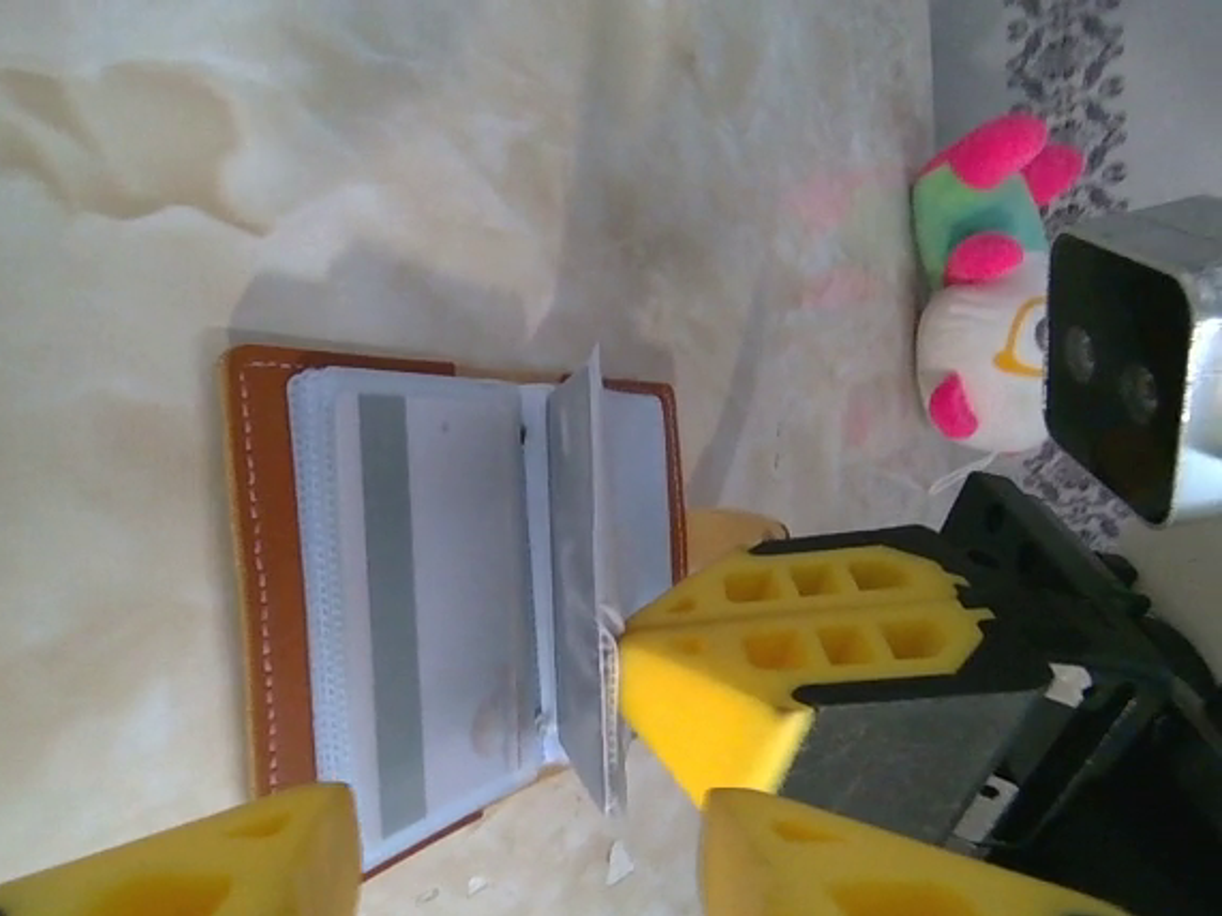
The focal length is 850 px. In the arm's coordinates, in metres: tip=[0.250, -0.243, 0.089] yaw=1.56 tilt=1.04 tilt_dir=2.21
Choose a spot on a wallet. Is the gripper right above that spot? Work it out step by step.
Wallet: pixel (264, 576)
Where the gripper would land: (163, 749)
Error right in the image ≈ 0.013 m
Error up in the image ≈ 0.029 m
Image right, in the arm's axes = (cos(yaw), sin(yaw)) = (cos(1.56), sin(1.56)) = (0.011, 1.000)
Image up, in the arm's axes = (-sin(yaw), cos(yaw)) = (-1.000, 0.011)
Move = error right * image right + error up * image up = 0.013 * (0.011, 1.000) + 0.029 * (-1.000, 0.011) = (-0.029, 0.013) m
Target = tip + move = (0.250, -0.243) + (-0.029, 0.013) = (0.221, -0.230) m
Distance to move = sqrt((-0.029)^2 + 0.013^2) = 0.032 m
Lined up (within 0.02 m)? 0.032 >= 0.02, so no
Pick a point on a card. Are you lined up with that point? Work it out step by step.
Card: pixel (426, 600)
Where the gripper would land: (163, 749)
Error right in the image ≈ 0.049 m
Error up in the image ≈ 0.026 m
Image right, in the arm's axes = (cos(yaw), sin(yaw)) = (cos(1.56), sin(1.56)) = (0.011, 1.000)
Image up, in the arm's axes = (-sin(yaw), cos(yaw)) = (-1.000, 0.011)
Move = error right * image right + error up * image up = 0.049 * (0.011, 1.000) + 0.026 * (-1.000, 0.011) = (-0.025, 0.049) m
Target = tip + move = (0.250, -0.243) + (-0.025, 0.049) = (0.225, -0.194) m
Distance to move = sqrt((-0.025)^2 + 0.049^2) = 0.055 m
Lined up (within 0.02 m)? 0.055 >= 0.02, so no
